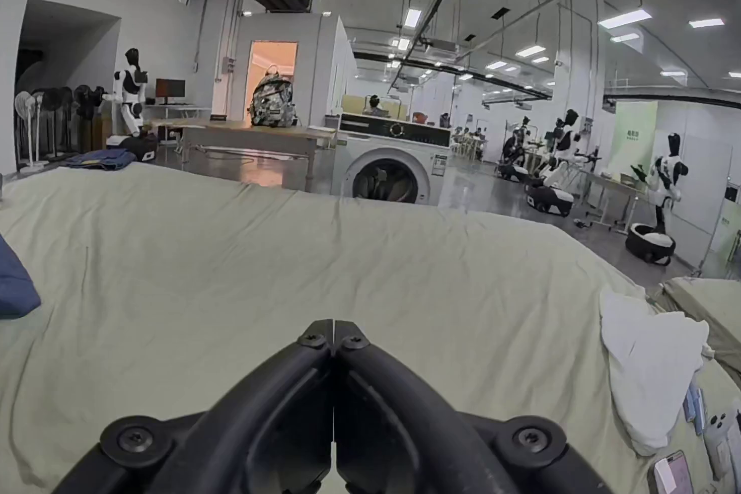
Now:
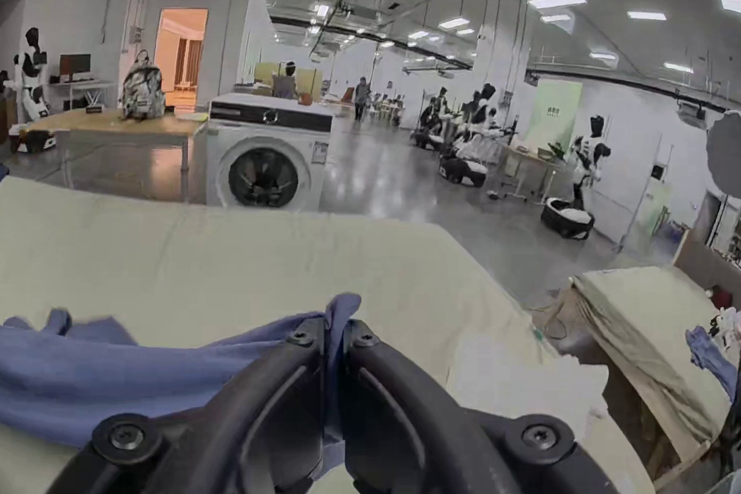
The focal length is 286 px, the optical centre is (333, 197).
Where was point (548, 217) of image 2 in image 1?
[632, 243]
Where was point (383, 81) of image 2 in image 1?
[464, 115]
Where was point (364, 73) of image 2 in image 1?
[444, 108]
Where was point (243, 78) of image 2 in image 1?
[332, 110]
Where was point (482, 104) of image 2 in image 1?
[566, 130]
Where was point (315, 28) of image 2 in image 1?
[395, 63]
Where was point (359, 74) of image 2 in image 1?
[438, 109]
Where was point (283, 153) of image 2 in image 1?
[405, 165]
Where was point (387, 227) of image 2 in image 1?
[515, 223]
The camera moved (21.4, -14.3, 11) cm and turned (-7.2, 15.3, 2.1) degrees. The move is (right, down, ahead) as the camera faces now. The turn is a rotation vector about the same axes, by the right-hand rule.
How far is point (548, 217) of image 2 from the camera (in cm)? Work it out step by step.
In image 1: (632, 243)
Lens distortion: too large to triangulate
Depth by eye ≈ 296.5 cm
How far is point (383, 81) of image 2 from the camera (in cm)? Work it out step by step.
In image 1: (464, 115)
Lens distortion: too large to triangulate
Depth by eye ≈ 711.1 cm
